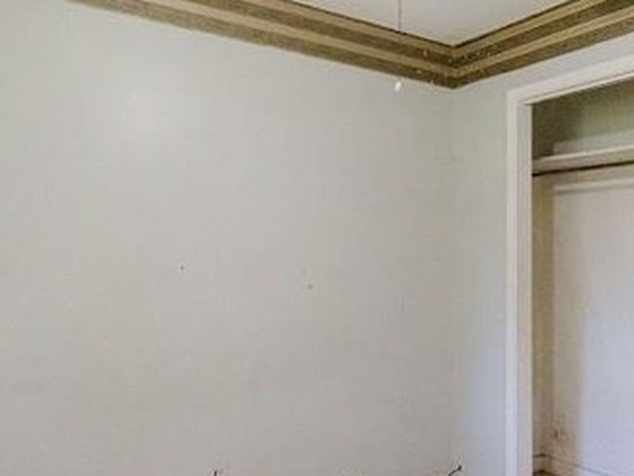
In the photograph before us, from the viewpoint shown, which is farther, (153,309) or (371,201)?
(371,201)

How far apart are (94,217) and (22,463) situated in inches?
40.8

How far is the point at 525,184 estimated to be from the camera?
3326 mm

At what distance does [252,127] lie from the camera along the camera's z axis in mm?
3140

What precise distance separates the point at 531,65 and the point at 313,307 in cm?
177

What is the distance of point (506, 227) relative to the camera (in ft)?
11.0

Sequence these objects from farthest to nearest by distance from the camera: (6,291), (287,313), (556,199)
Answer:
(556,199) → (287,313) → (6,291)

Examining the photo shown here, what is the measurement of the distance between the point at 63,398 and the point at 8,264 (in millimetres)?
596

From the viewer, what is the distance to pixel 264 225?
314 centimetres

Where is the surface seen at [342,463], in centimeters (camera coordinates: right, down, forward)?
(15, 123, 330)

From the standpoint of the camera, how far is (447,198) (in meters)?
3.74

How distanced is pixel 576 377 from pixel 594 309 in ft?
1.57

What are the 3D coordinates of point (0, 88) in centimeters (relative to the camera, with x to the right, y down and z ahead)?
(-124, -59, 263)

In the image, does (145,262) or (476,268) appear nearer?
(145,262)

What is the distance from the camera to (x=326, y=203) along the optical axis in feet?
10.9

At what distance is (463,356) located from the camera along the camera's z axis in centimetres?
365

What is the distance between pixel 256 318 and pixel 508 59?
1.99 meters

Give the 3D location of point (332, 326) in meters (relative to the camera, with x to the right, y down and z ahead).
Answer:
(0.09, 0.48, 3.31)

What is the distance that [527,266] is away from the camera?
333 centimetres

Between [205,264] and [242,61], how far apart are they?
1023 mm

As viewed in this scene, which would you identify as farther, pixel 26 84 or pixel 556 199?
pixel 556 199

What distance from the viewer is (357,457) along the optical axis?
11.0 ft

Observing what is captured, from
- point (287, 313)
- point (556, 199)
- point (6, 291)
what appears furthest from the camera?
point (556, 199)
